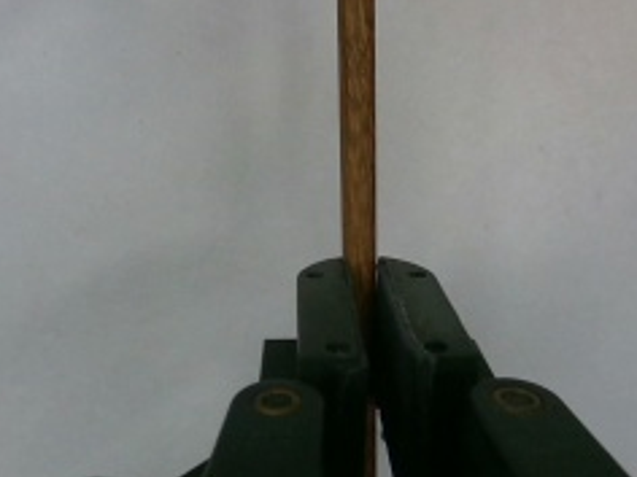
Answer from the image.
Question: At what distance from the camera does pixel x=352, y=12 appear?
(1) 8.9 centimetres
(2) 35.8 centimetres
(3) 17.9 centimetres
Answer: 1

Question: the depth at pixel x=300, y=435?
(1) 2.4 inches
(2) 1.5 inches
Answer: 1

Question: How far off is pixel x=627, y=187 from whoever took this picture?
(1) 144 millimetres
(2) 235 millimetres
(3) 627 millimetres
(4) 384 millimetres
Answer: 1

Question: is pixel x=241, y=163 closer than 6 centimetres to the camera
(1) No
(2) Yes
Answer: 1

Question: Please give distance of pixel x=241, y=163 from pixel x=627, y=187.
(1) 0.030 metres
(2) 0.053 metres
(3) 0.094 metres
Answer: 3

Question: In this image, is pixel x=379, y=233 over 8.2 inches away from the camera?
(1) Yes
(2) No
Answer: 2

